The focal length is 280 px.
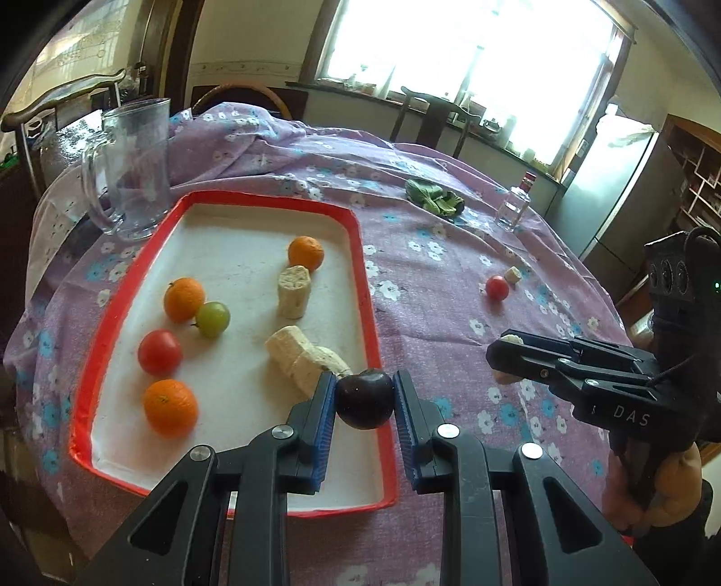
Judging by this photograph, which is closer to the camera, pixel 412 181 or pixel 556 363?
pixel 556 363

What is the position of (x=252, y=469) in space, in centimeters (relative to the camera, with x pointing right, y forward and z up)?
(-3.0, 6.1, -4.3)

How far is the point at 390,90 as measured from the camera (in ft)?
4.12

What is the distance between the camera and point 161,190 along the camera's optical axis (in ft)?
0.75

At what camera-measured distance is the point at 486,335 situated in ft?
0.93

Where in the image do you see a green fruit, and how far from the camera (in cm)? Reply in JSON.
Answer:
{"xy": [213, 319], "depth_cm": 18.1}

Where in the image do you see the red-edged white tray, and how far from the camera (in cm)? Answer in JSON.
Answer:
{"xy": [356, 253], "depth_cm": 27.8}

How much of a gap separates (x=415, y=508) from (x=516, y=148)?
6.499 feet

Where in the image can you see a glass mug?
(130, 169)

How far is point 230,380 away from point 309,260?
0.426ft

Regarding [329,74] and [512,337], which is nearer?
[512,337]

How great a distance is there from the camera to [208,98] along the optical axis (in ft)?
3.75

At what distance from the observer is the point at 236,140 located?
1.113ft

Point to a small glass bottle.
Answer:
(514, 207)

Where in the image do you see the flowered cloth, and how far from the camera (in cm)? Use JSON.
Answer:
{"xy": [451, 279], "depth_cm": 33.4}

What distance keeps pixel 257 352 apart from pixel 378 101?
1.62m

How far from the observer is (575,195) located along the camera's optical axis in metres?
1.33

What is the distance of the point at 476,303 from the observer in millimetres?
316

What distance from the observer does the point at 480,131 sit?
136.1cm

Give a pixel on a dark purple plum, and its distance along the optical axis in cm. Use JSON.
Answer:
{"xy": [365, 399], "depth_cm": 11.2}

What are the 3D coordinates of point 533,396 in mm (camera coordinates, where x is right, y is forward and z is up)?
(179, 244, -94)

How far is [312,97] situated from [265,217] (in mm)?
1487
